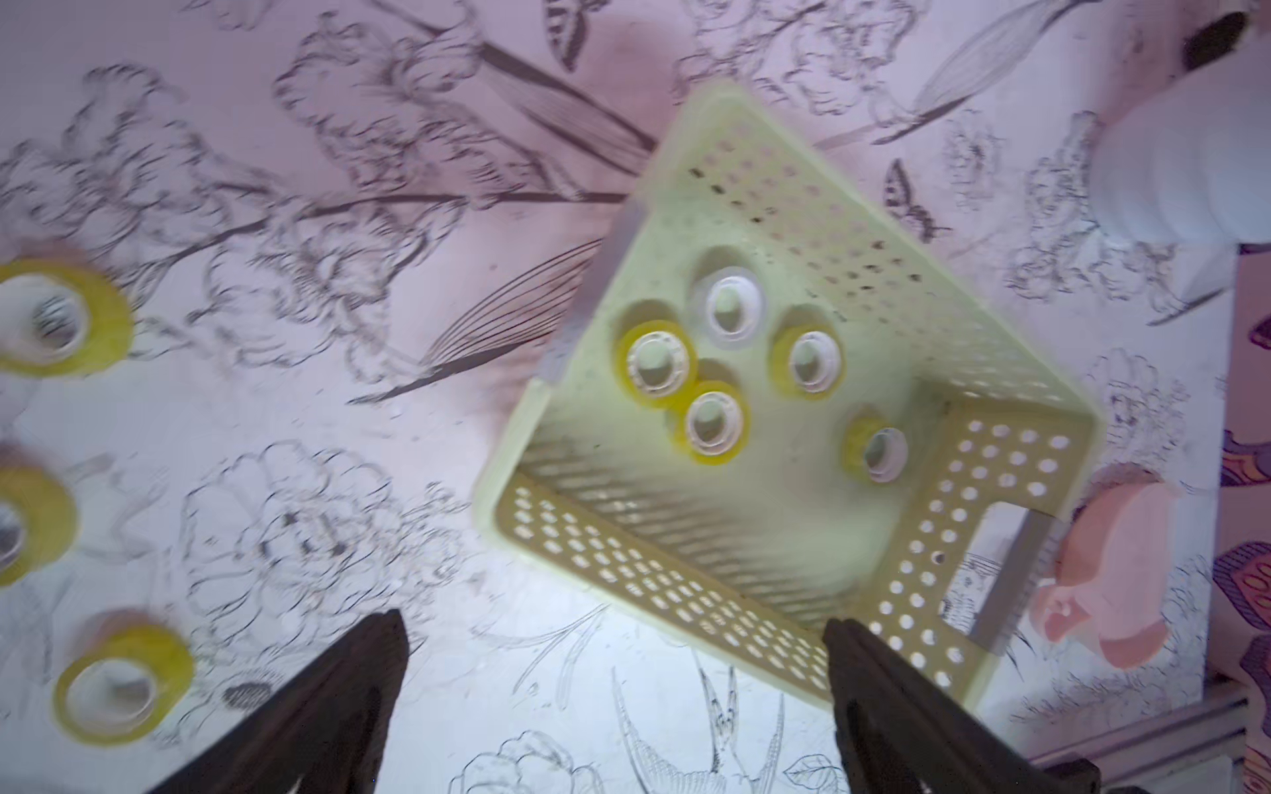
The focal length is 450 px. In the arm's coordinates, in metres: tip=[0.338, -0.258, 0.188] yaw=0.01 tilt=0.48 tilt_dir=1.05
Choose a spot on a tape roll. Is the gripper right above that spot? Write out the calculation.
Tape roll: pixel (121, 687)
Going straight down, the gripper lands at: (545, 465)
Error right in the picture ≈ -0.210 m
Error up in the picture ≈ -0.095 m
Picture right, in the arm's axes = (cos(yaw), sin(yaw)) = (cos(0.01), sin(0.01)) = (1.000, 0.010)
Picture up, in the arm's axes = (-sin(yaw), cos(yaw)) = (-0.010, 1.000)
Move = error right * picture right + error up * picture up = -0.210 * (1.000, 0.010) + (-0.095) * (-0.010, 1.000) = (-0.209, -0.097) m
Target = tip + move = (0.338, -0.258) + (-0.209, -0.097) = (0.129, -0.355) m
Length of the move = sqrt((-0.209)^2 + (-0.097)^2) = 0.230 m
Lined up (within 0.02 m)? 0.230 >= 0.02, so no
